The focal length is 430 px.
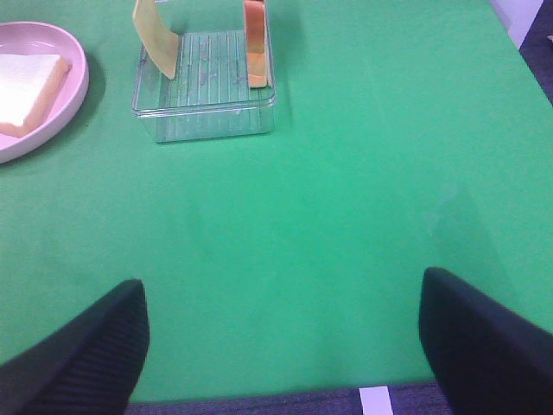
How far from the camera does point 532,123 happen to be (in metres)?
0.427

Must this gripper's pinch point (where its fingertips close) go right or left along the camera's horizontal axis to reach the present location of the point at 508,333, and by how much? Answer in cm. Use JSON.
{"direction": "right", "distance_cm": 4.4}

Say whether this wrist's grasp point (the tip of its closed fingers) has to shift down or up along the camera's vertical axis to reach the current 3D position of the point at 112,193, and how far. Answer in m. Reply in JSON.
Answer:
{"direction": "up", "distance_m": 0.030}

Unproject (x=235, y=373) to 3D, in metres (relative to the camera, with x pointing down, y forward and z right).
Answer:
(0.131, 0.312, -0.030)

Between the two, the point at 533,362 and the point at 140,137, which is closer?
the point at 533,362

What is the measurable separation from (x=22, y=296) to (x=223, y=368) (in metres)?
0.176

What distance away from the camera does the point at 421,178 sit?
39.7 cm

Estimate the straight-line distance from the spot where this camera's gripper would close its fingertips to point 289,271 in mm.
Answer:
235

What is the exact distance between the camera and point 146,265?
362 millimetres

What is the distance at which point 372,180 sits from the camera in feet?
1.308

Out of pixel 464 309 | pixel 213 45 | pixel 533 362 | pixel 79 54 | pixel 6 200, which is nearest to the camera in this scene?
pixel 533 362

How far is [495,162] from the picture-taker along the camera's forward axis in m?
0.403

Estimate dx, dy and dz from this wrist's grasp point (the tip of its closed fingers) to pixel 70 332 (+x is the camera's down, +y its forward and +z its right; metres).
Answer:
(-0.003, -0.033, -0.042)

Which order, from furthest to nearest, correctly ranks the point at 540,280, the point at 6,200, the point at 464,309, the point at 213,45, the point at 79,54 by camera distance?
the point at 213,45, the point at 79,54, the point at 6,200, the point at 540,280, the point at 464,309

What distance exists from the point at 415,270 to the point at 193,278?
179 millimetres

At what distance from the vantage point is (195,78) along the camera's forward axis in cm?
48.7

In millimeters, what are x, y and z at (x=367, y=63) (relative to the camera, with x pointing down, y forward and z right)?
(-144, 488, 102)

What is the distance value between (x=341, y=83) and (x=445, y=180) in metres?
0.156

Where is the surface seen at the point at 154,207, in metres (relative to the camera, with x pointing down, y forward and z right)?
(0.014, 0.394, -0.112)

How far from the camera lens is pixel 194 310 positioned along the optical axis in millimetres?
339

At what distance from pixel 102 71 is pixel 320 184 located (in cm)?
29.4

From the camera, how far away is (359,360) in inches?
12.31

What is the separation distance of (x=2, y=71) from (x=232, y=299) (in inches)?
14.08

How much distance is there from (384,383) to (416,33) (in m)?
0.393

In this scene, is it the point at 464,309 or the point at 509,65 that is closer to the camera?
the point at 464,309

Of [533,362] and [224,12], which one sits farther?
[224,12]

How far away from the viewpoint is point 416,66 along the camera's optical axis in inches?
18.95
